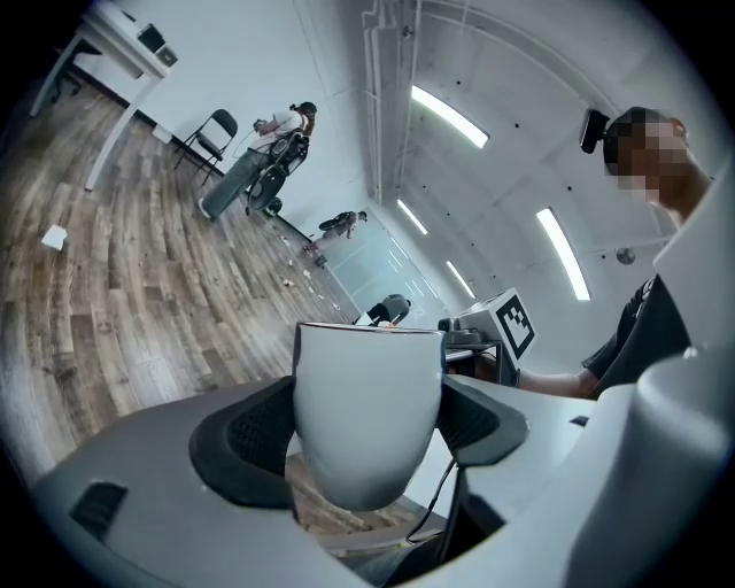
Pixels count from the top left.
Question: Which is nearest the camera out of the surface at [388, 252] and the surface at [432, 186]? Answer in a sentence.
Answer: The nearer one is the surface at [432, 186].

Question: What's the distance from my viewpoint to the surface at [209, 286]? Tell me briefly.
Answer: 3.1 feet.

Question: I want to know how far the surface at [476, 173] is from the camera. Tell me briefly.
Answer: 8.7 feet, roughly.

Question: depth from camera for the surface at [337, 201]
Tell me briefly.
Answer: About 15.2 feet from the camera.

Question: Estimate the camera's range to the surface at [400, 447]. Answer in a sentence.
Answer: The surface at [400, 447] sits about 0.2 feet away.

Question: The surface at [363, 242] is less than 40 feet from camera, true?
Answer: yes

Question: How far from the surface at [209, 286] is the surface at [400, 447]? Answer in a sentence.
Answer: They're about 4.7 feet apart.

